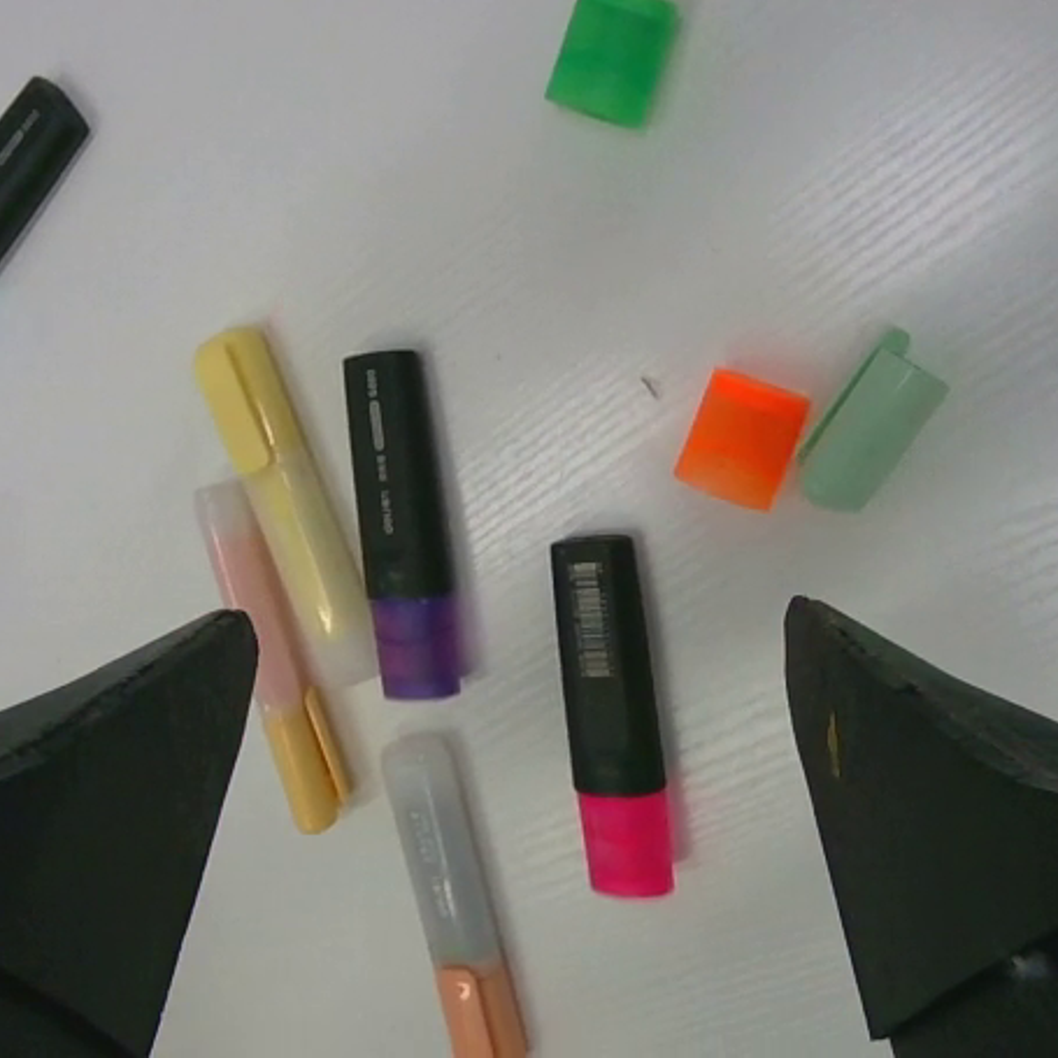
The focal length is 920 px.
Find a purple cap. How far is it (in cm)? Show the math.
Position in the image: (417, 628)
Opposite edges: (413, 601), (421, 698)
Size in the image = √((421 − 413)² + (698 − 601)²) = 97 px
Actual size ≈ 3.0 cm
Depth = focal length × actual size / size in the image = 920 × 3.0 / 97 = 28.5 cm
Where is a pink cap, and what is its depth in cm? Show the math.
Position in the image: (628, 835)
Opposite edges: (583, 846), (669, 843)
Size in the image = √((669 − 583)² + (846 − 843)²) = 86 px
Actual size ≈ 2.5 cm
Depth = focal length × actual size / size in the image = 920 × 2.5 / 86 = 26.7 cm
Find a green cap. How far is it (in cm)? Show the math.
Position in the image: (624, 24)
Opposite edges: (567, 35), (664, 68)
Size in the image = √((664 − 567)² + (68 − 35)²) = 102 px
Actual size ≈ 2.6 cm
Depth = focal length × actual size / size in the image = 920 × 2.6 / 102 = 23.5 cm
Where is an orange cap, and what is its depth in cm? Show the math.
Position in the image: (747, 424)
Opposite edges: (721, 495), (764, 385)
Size in the image = √((764 − 721)² + (495 − 385)²) = 118 px
Actual size ≈ 3.0 cm
Depth = focal length × actual size / size in the image = 920 × 3.0 / 118 = 23.4 cm
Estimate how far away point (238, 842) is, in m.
0.33
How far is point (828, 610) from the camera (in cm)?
13.9
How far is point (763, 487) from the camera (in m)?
0.23
